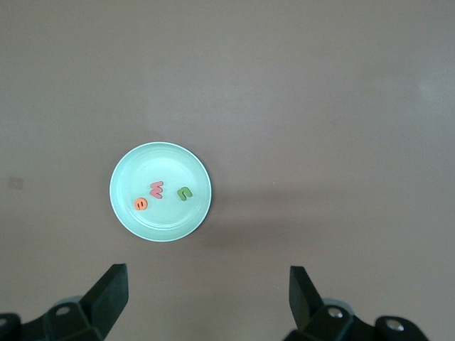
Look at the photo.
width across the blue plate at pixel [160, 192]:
198 mm.
